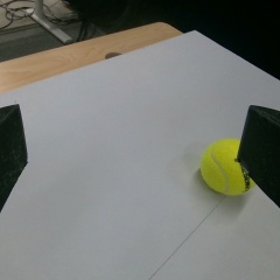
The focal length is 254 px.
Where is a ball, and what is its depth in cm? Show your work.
Pixel: (224, 167)
Edges: (214, 141), (233, 195)
Apparent span = √((233 - 214)² + (195 - 141)²) = 57 px
True span ≈ 6.4 cm
Distance = focal length · true span / apparent span = 254 · 6.4 / 57 = 28.5 cm
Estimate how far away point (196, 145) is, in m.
0.36
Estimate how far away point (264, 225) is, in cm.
29.1
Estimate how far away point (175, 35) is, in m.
0.64
